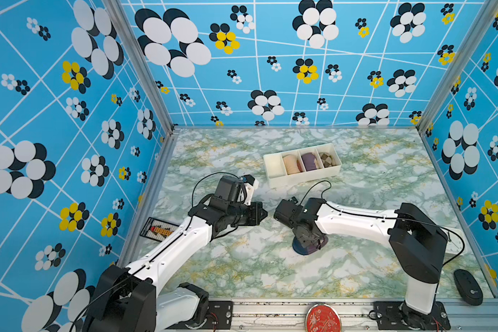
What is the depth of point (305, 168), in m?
1.003
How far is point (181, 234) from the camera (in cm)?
53.5
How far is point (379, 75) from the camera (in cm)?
106.0
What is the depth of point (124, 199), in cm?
93.1
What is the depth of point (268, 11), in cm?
87.6
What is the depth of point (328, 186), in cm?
102.7
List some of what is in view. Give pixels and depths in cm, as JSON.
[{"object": "purple rolled sock", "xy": [308, 158], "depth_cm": 104.8}, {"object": "black computer mouse", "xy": [468, 287], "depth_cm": 77.6}, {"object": "red round badge", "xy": [323, 325], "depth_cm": 70.6}, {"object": "pink rolled sock", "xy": [292, 166], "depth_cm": 101.7}, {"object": "brown patterned rolled sock", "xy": [326, 158], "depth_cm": 104.8}, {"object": "white divided organizer tray", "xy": [289, 164], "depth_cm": 102.2}]
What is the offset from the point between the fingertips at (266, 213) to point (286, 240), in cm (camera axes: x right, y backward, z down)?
6.4, -5.3, 10.5
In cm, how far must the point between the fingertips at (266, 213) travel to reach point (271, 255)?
14.6
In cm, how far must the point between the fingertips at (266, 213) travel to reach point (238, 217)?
14.7
